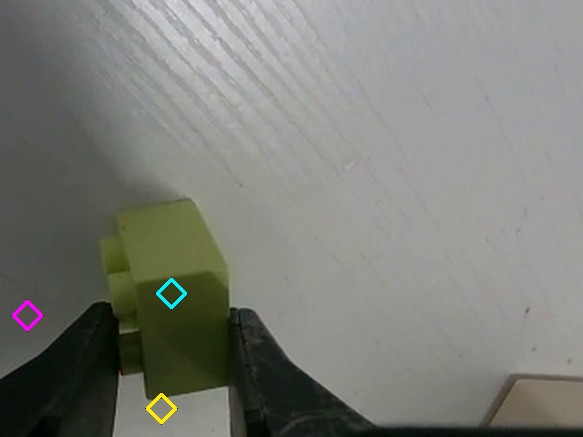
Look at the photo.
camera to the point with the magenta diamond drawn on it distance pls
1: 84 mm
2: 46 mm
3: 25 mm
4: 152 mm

4

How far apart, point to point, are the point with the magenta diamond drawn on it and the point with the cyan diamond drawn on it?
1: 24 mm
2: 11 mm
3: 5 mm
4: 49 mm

4

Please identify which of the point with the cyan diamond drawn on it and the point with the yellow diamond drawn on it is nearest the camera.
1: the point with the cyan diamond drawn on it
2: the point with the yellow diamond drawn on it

1

